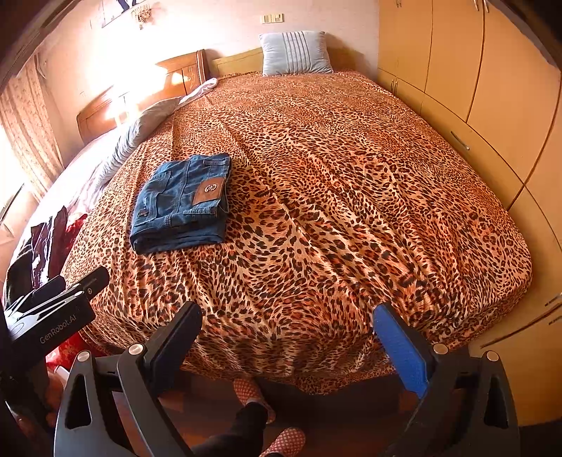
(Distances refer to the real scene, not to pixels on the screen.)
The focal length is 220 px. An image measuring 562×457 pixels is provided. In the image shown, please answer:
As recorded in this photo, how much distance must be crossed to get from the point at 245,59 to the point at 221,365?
6.063 ft

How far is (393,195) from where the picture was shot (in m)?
0.387

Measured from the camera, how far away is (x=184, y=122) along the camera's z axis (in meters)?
0.706

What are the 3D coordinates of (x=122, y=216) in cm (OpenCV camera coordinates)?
(-40.1, -6.0, 41.7)

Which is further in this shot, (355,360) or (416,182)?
(416,182)

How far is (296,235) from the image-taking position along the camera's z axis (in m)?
0.342

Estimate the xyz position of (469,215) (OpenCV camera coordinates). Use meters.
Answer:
(0.396, -0.056, 0.341)

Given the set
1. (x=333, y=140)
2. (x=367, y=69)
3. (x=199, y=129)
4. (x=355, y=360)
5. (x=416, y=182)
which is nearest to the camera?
(x=355, y=360)

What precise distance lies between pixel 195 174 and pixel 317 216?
260mm

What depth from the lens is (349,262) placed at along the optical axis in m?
0.310

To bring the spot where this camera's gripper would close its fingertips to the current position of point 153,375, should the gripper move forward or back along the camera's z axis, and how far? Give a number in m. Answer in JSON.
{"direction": "back", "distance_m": 0.068}

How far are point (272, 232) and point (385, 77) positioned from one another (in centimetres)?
179.7

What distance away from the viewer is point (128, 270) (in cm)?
32.4

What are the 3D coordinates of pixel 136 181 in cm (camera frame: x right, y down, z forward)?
(-43.2, -17.2, 49.7)

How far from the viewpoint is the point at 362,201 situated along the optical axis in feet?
1.243

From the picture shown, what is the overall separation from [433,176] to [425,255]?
0.256m

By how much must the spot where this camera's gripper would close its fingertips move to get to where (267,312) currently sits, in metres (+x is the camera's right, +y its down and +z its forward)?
(-0.025, 0.059, 0.147)

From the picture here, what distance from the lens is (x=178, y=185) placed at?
38.9 centimetres

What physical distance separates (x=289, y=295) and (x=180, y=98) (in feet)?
3.956

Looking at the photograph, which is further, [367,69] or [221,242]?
[367,69]

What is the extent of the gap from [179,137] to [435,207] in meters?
0.775

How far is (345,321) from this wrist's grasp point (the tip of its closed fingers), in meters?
0.170

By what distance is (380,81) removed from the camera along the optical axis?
1335 mm

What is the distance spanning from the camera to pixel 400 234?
328 mm

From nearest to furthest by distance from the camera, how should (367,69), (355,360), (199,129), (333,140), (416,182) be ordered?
(355,360) → (416,182) → (333,140) → (199,129) → (367,69)

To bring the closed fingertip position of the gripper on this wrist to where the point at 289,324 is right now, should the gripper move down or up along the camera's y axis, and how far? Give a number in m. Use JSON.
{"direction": "down", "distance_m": 0.072}

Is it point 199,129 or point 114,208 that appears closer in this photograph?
point 114,208
